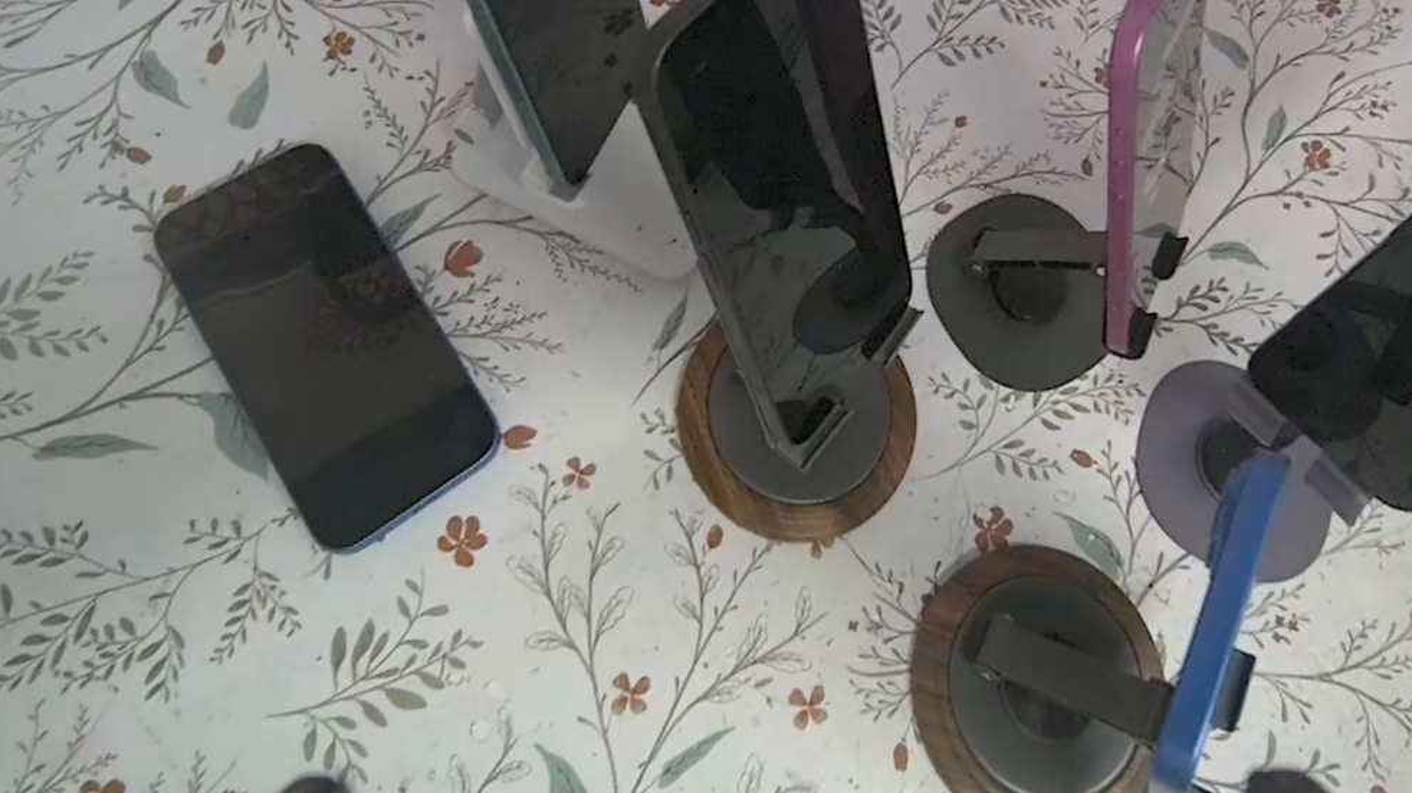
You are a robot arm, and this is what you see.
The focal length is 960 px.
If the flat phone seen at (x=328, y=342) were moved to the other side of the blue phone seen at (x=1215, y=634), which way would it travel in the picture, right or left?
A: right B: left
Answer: A
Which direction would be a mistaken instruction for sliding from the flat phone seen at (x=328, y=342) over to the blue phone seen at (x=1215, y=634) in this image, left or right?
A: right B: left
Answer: B
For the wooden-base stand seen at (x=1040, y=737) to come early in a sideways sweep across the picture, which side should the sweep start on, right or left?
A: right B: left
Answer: A
